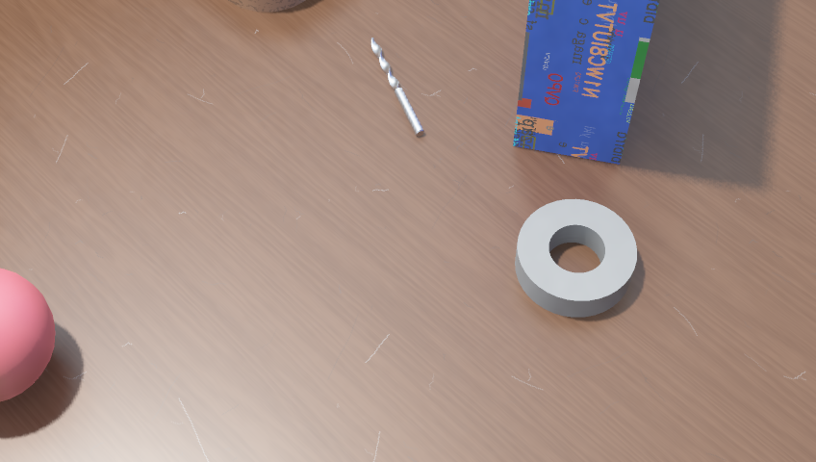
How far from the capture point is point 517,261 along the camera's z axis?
0.689 metres

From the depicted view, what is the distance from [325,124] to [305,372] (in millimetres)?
171

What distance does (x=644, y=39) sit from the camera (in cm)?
64.4

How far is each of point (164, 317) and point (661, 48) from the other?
36.2cm

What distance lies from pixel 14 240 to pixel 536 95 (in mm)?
318

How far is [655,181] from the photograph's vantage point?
73.3 cm

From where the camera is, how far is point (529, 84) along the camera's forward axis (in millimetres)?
695

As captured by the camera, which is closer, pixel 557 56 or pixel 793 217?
pixel 557 56

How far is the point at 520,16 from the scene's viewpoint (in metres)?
0.805

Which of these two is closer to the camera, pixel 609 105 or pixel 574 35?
pixel 574 35

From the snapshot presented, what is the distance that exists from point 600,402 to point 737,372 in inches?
3.10

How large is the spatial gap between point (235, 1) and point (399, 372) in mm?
293

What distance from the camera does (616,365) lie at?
66.7 centimetres

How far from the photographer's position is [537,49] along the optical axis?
66.9 cm

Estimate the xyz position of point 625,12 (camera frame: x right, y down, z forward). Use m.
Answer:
(0.113, -0.114, 0.630)

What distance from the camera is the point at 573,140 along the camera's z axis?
0.729 metres

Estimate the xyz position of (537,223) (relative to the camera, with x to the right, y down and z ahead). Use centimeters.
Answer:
(7.4, -0.4, 69.5)

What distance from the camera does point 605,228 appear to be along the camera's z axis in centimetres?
69.3

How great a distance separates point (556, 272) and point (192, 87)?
0.267m

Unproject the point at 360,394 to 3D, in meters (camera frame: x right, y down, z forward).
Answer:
(-0.026, 0.089, 0.659)
